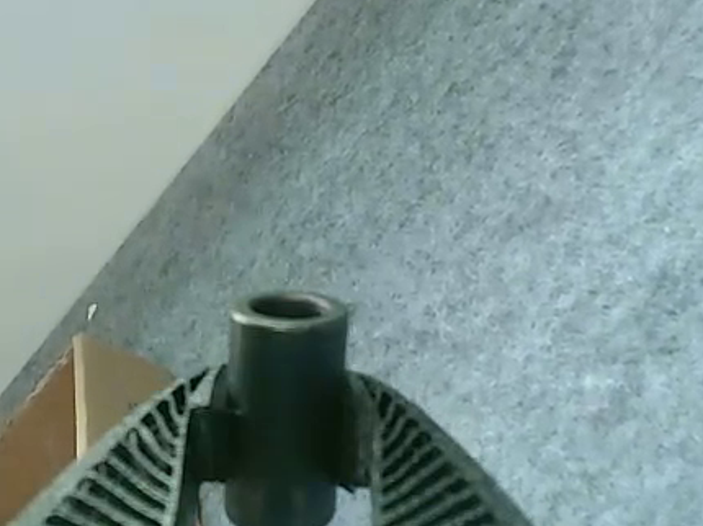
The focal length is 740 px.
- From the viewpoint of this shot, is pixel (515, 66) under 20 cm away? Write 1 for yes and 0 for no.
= 0
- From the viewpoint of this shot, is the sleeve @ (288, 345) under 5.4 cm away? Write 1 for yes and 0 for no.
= 0
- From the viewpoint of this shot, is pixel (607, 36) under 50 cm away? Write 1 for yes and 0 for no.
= 1
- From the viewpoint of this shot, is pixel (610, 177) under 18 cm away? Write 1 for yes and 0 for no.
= 0
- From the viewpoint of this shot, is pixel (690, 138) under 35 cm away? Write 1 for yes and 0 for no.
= 1
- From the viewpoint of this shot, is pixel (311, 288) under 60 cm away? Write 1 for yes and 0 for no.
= 1
